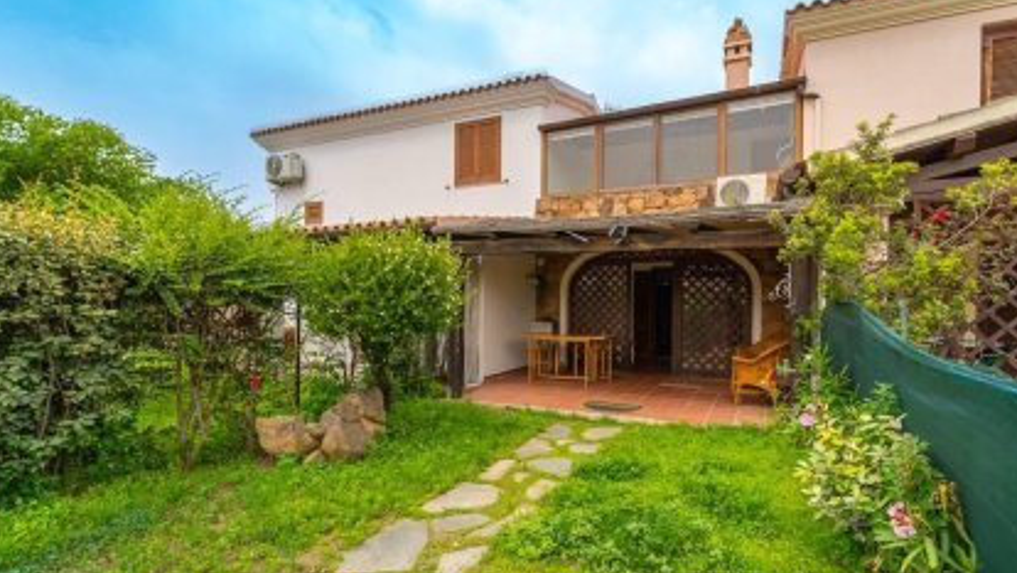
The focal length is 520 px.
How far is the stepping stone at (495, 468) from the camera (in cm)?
515.6
